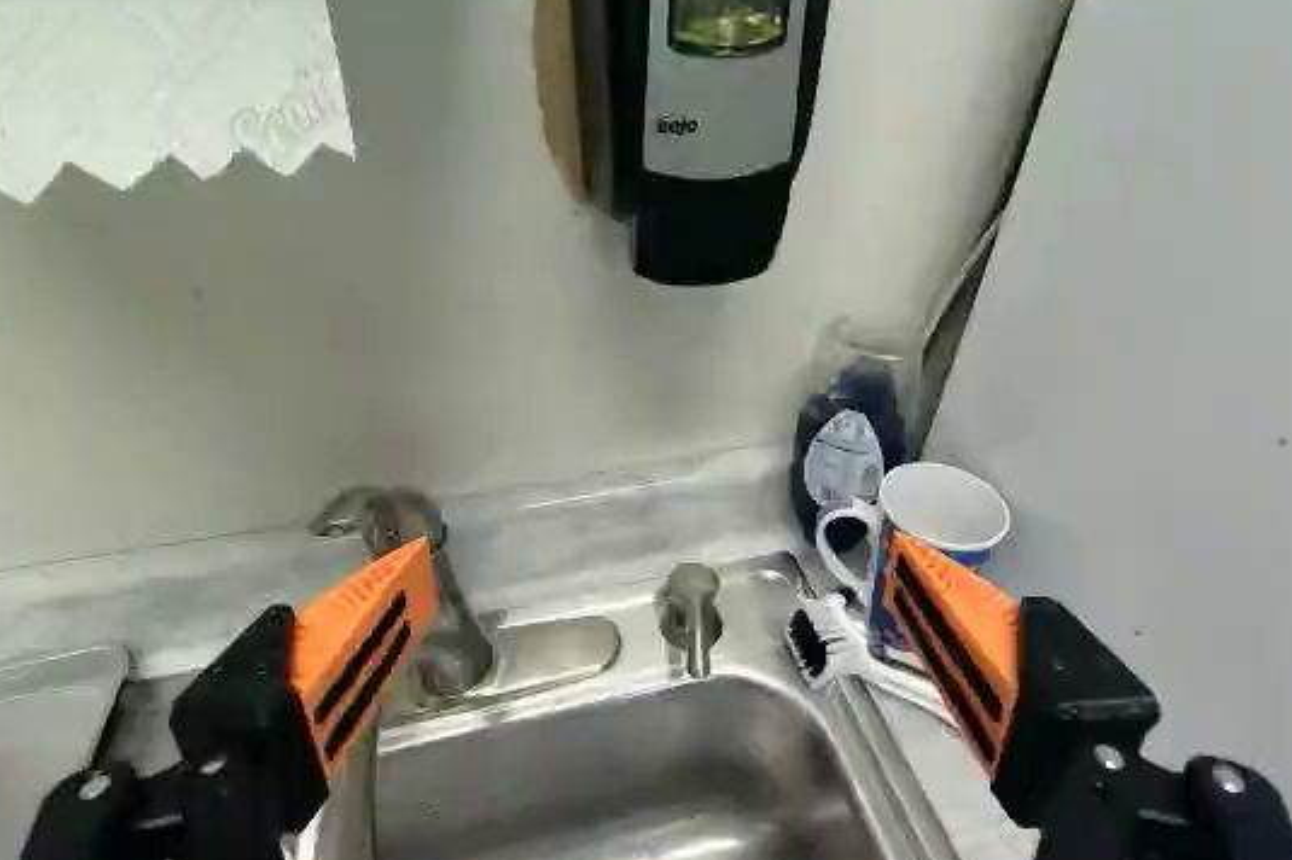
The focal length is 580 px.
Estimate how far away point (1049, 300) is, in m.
0.370
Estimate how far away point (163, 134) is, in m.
0.156
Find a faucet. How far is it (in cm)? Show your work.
Pixel: (689, 624)
Edge pixels: (691, 564), (691, 675)
Size in pixels = 675 - 564 = 111 px
True size ~ 9.0 cm
Depth = focal length * true size / size in pixels = 580 * 9.0 / 111 = 47.0 cm
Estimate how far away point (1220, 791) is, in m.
0.096
